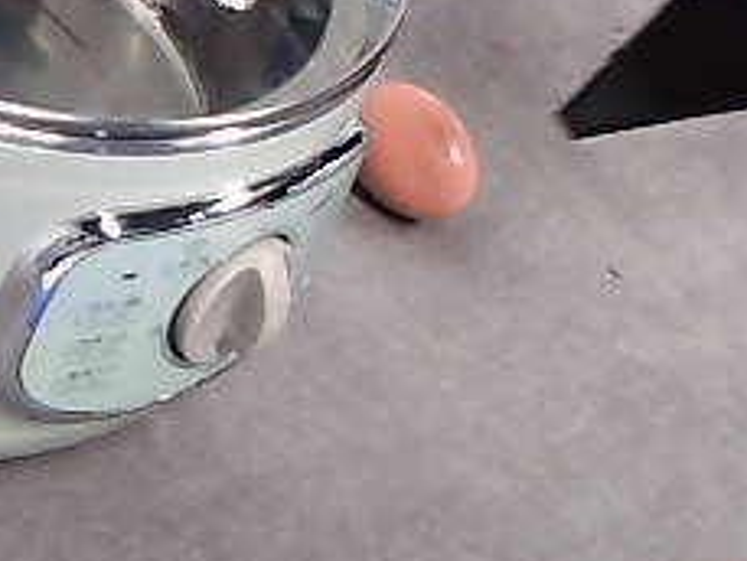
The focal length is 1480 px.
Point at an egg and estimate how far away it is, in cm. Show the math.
Location: (422, 171)
Edge pixels: (419, 86), (419, 216)
Size in pixels = 216 − 86 = 130 px
Physical size ≈ 5.1 cm
Depth = focal length × physical size ÷ size in pixels = 1480 × 5.1 ÷ 130 = 58.1 cm
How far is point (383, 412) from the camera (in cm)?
49.7
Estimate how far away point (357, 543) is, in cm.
45.6
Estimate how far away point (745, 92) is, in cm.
48.1
